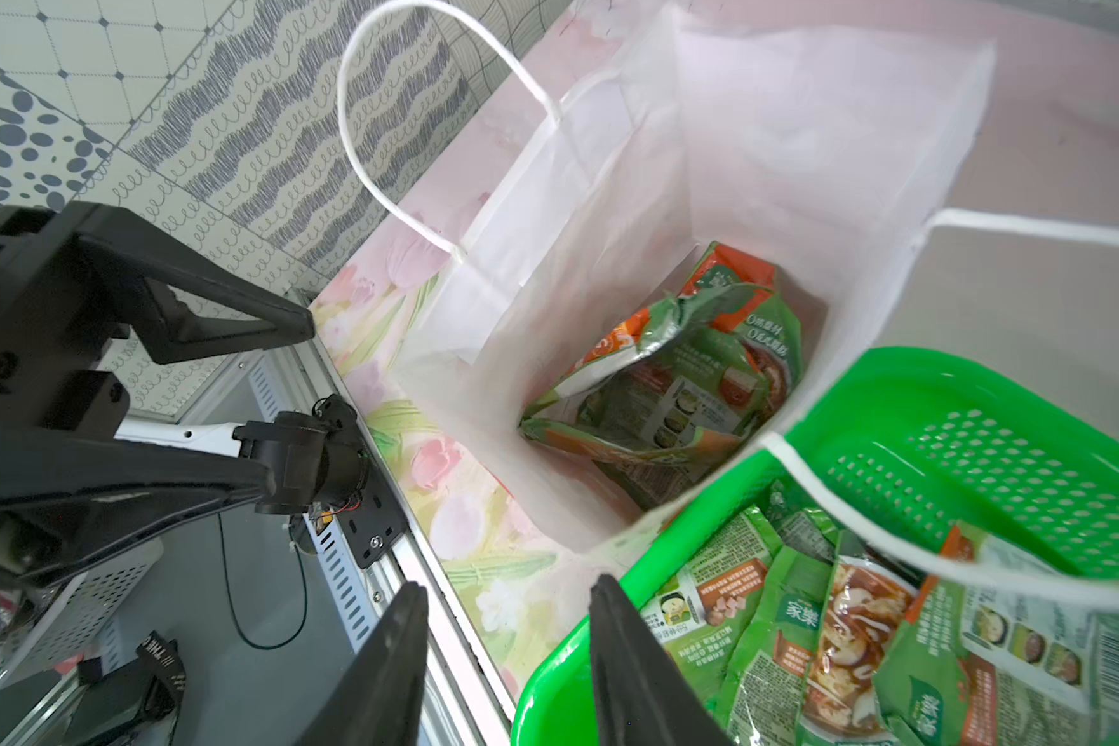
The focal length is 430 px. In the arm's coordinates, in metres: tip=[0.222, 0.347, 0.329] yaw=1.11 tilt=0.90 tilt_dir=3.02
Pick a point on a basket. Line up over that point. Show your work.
Basket: pixel (926, 437)
Spot straight below the gripper: (642, 551)
Gap right in the image ~ 0.197 m
Gap up in the image ~ 0.073 m
Image right, in the arm's axes = (cos(yaw), sin(yaw)) = (cos(1.11), sin(1.11)) = (0.445, 0.896)
Image up, in the arm's axes = (-sin(yaw), cos(yaw)) = (-0.896, 0.445)
Move = gap right * image right + gap up * image up = 0.197 * (0.445, 0.896) + 0.073 * (-0.896, 0.445) = (0.022, 0.209) m
New position = tip + move = (0.222, 0.347) + (0.022, 0.209) = (0.244, 0.556) m
Length of the move = sqrt(0.022**2 + 0.209**2) = 0.210 m
Lined up already (within 0.02 m)? 0.210 >= 0.02, so no
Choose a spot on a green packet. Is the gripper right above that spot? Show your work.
Green packet: pixel (697, 614)
Spot straight below the gripper: (642, 551)
Gap right in the image ~ 0.038 m
Gap up in the image ~ -0.032 m
Image right, in the arm's axes = (cos(yaw), sin(yaw)) = (cos(1.11), sin(1.11)) = (0.445, 0.896)
Image up, in the arm's axes = (-sin(yaw), cos(yaw)) = (-0.896, 0.445)
Move = gap right * image right + gap up * image up = 0.038 * (0.445, 0.896) + (-0.032) * (-0.896, 0.445) = (0.046, 0.020) m
New position = tip + move = (0.222, 0.347) + (0.046, 0.020) = (0.268, 0.367) m
Length of the move = sqrt(0.046**2 + 0.020**2) = 0.050 m
Lined up (within 0.02 m)? 0.050 >= 0.02, so no
